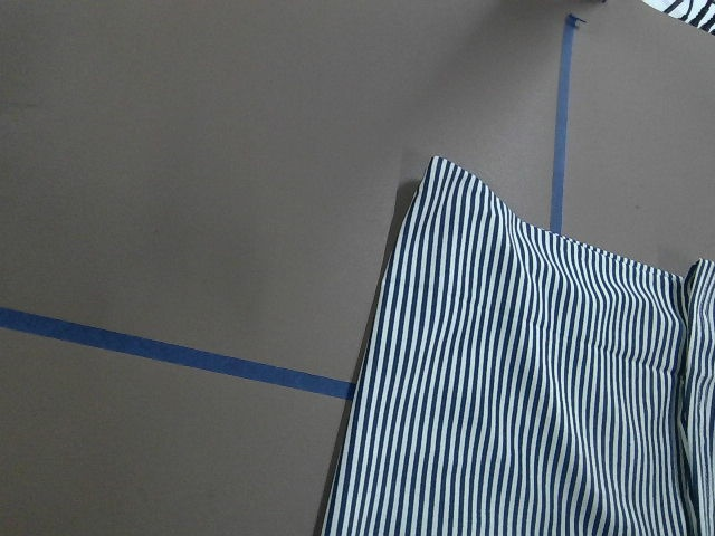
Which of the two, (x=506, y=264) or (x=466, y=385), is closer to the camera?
(x=466, y=385)

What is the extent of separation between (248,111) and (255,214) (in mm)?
72

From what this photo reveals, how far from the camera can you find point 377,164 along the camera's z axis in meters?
0.355

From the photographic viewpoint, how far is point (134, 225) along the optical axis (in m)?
0.298

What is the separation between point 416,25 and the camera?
0.396 metres

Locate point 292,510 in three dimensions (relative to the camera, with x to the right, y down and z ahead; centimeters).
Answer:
(-3.6, 13.0, 28.2)

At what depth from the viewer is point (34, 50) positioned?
0.308 metres

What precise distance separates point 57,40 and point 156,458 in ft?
0.832

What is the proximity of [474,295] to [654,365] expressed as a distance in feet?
0.494

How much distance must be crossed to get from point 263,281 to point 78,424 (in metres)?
0.121

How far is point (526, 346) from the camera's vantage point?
343 mm

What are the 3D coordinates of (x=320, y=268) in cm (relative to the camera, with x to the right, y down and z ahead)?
(-2.4, -0.2, 32.3)

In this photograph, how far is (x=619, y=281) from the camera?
15.23 inches

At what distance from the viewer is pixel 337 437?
0.299 metres

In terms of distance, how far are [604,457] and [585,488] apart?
27 millimetres

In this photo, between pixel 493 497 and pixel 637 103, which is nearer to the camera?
pixel 493 497

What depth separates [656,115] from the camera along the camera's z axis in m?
0.444

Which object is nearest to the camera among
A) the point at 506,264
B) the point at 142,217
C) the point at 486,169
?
the point at 142,217

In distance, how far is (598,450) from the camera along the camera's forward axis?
34.0 centimetres

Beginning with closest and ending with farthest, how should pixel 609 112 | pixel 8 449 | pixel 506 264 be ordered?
1. pixel 8 449
2. pixel 506 264
3. pixel 609 112

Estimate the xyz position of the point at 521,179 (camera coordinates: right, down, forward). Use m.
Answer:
(0.121, -0.068, 0.387)

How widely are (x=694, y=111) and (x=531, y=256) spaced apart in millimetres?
243

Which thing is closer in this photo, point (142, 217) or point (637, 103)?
point (142, 217)
